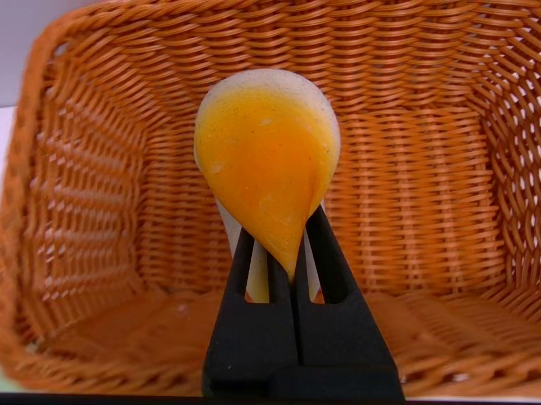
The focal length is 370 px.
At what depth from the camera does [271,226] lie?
0.294 ft

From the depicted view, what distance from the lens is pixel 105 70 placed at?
211 mm

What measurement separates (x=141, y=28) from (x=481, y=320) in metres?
0.23

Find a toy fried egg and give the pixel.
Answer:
(266, 163)

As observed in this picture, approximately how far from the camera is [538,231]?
7.81 inches

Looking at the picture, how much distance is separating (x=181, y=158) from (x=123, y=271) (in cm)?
8.4

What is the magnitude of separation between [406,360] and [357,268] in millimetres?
80

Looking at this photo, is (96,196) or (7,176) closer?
(7,176)

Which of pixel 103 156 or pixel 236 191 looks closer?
pixel 236 191

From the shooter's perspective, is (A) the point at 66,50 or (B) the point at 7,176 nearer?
(B) the point at 7,176

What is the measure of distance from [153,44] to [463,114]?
195 mm

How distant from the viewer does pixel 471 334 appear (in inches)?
6.46

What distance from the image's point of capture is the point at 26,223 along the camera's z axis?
17.3cm

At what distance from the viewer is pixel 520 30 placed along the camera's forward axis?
19.6 cm

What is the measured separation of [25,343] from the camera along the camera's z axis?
0.16 m

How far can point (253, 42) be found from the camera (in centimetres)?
20.5

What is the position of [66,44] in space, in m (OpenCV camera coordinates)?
(-0.112, -0.087, 0.192)

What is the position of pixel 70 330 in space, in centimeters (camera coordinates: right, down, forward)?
(-10.0, 6.4, 17.5)
